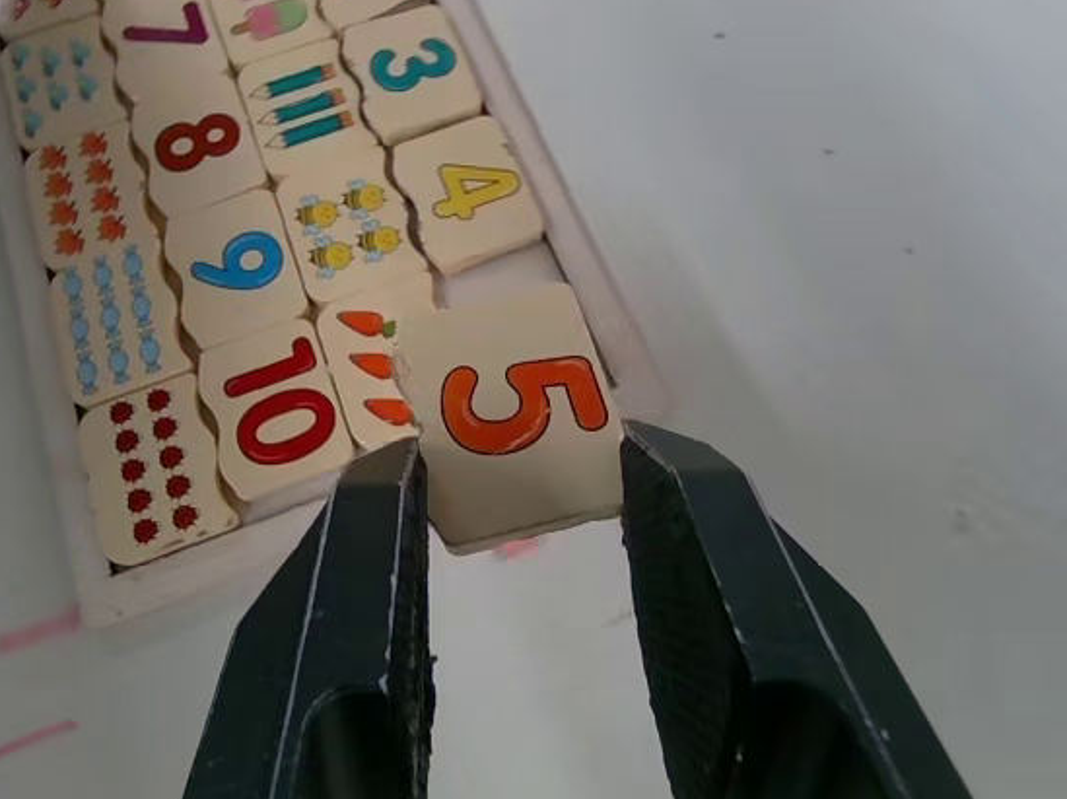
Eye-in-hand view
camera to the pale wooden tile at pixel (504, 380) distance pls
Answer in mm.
Roughly 103 millimetres from the viewpoint.
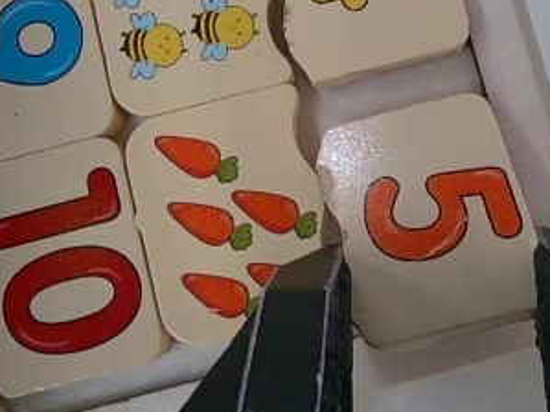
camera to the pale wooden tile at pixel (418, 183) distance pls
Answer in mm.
Roughly 101 millimetres from the viewpoint.
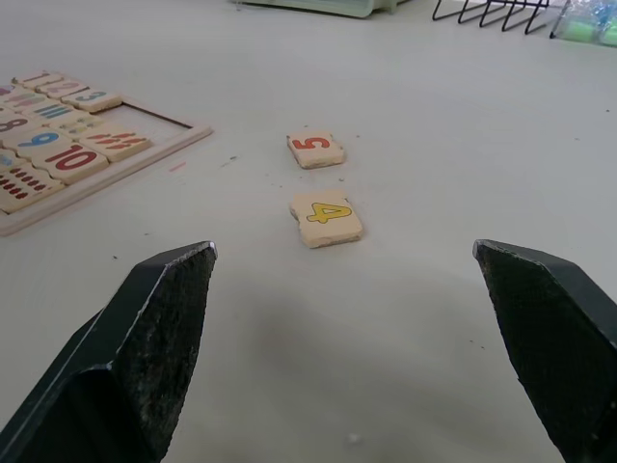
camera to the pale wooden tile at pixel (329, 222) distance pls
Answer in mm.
Roughly 168 millimetres from the viewpoint.
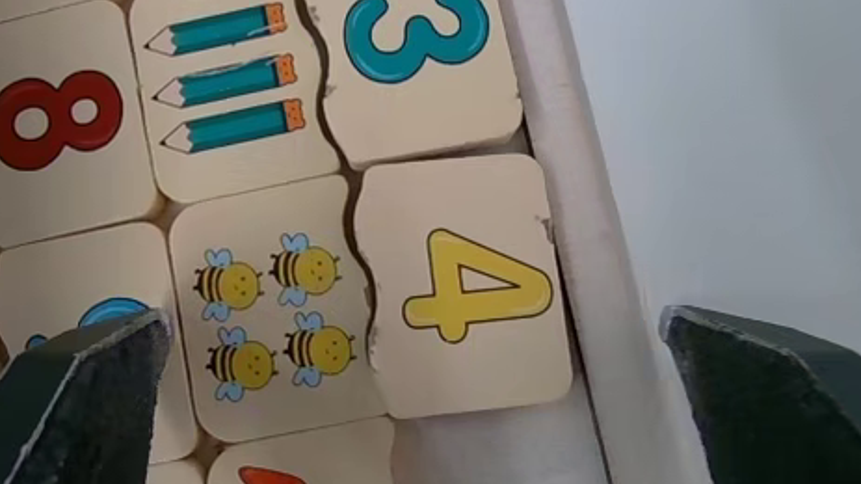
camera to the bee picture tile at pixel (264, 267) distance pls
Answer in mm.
Roughly 106 millimetres from the viewpoint.
